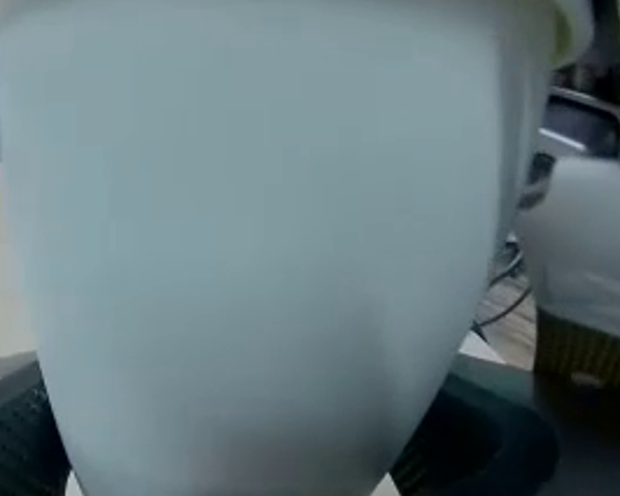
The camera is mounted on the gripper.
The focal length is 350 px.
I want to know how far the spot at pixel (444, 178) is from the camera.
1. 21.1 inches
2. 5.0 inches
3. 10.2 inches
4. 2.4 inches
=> 4.
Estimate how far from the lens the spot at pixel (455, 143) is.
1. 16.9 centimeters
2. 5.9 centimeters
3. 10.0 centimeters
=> 2.
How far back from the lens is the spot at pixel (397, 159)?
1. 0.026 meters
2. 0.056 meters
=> 2.
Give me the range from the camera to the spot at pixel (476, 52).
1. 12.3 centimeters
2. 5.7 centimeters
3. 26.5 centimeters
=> 2.
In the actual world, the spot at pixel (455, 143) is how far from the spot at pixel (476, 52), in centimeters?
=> 1.8 centimeters
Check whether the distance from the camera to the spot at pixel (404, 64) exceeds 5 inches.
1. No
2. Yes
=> 1.
